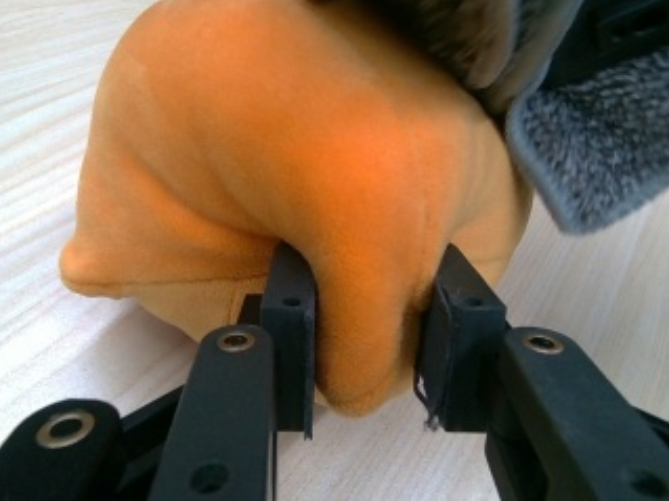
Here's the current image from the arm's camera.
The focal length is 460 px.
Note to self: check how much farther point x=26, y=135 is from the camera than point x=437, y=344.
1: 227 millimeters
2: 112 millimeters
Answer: 2: 112 millimeters
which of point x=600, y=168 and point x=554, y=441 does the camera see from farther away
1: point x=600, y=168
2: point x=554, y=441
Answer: 1: point x=600, y=168
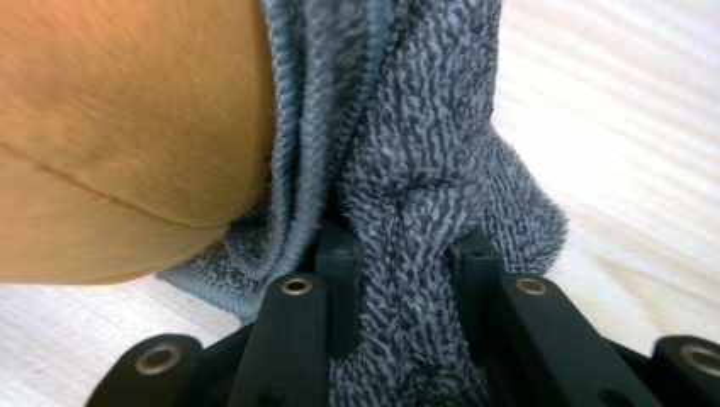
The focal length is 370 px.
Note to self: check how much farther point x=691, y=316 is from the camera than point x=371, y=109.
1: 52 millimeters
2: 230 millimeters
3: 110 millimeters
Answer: 1: 52 millimeters
